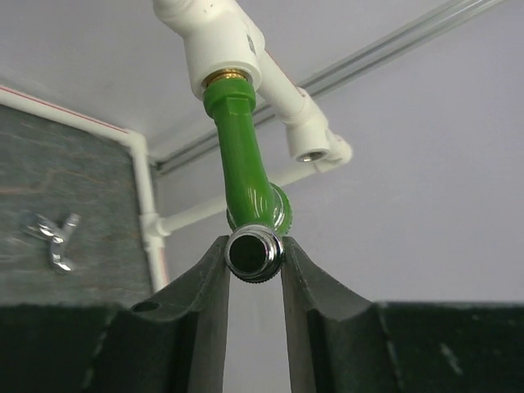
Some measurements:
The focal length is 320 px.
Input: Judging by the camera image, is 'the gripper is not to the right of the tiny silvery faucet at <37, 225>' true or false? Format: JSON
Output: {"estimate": "false"}
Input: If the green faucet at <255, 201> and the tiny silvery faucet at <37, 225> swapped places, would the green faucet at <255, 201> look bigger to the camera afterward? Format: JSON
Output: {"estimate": "no"}
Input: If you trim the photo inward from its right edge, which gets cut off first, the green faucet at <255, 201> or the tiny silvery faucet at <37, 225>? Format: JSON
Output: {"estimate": "the green faucet"}
